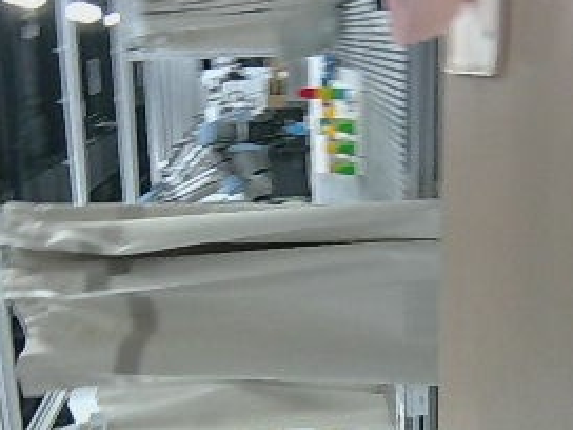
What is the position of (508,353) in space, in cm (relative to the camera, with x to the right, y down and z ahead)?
(26.1, 16.2, 112.3)

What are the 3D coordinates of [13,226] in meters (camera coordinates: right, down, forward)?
(-0.572, 0.027, 2.085)

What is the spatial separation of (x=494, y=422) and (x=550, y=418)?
10.25 inches

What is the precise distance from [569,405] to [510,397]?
8.77 inches

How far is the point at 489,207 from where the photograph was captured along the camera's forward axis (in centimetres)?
120.5

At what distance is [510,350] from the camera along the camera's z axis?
3.647ft

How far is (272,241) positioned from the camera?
2098 mm

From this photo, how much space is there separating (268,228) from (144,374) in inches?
18.52

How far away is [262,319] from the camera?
2.191 meters

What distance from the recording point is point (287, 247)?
213.6cm

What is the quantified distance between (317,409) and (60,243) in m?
0.827

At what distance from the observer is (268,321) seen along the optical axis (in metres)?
2.194

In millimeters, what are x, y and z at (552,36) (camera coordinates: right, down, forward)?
(254, -169, 933)

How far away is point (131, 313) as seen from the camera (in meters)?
2.184

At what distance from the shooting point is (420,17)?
1237mm

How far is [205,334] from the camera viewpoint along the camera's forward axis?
7.227ft
